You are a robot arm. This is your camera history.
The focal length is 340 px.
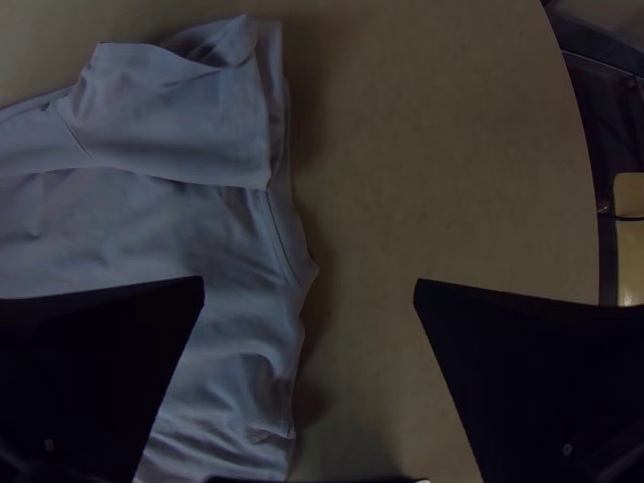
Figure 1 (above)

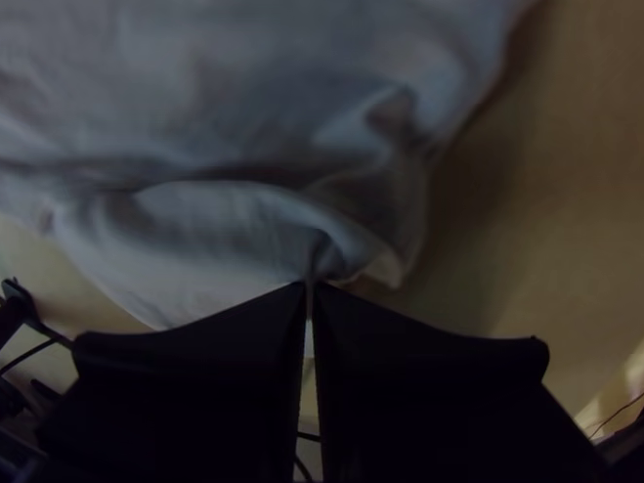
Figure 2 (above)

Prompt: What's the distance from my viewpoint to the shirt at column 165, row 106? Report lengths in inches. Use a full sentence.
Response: The shirt at column 165, row 106 is at a depth of 5.1 inches.

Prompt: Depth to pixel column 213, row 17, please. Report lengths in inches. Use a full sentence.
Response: In camera coordinates, pixel column 213, row 17 has a depth of 4.4 inches.

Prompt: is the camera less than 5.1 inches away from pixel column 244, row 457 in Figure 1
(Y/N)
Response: N

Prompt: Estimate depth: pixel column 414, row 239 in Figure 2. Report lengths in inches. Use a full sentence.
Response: Looking through the camera, pixel column 414, row 239 in Figure 2 is about 6.1 inches away.

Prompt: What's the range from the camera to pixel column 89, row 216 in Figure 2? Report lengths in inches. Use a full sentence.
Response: Pixel column 89, row 216 in Figure 2 sits 5.6 inches from the camera.

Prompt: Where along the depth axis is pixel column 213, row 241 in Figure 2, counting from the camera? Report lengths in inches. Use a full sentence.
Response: The range from the camera to pixel column 213, row 241 in Figure 2 is 5.6 inches.

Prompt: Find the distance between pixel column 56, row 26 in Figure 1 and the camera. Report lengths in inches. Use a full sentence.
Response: Measured from the camera, pixel column 56, row 26 in Figure 1 is 9.1 inches away.

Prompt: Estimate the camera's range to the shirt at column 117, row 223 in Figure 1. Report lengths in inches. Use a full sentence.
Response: The distance between the lens and the shirt at column 117, row 223 in Figure 1 is 9.2 inches.

